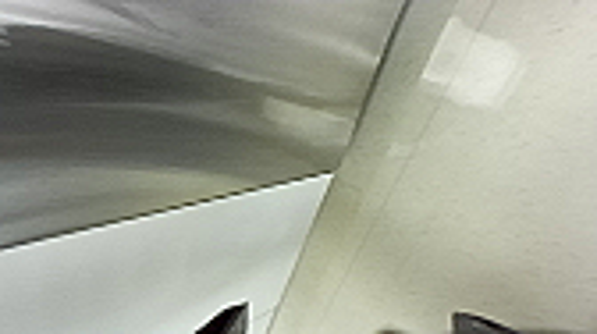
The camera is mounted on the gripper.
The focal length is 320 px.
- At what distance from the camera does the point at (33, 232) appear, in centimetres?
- That's 37.9 centimetres.
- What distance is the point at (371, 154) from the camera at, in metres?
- The depth is 0.813 metres.
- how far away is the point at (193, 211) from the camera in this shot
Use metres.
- Close to 0.522 metres.
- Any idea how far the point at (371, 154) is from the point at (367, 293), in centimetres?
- That's roughly 36.7 centimetres.
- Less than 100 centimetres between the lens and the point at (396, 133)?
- Yes
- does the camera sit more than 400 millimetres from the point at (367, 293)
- Yes
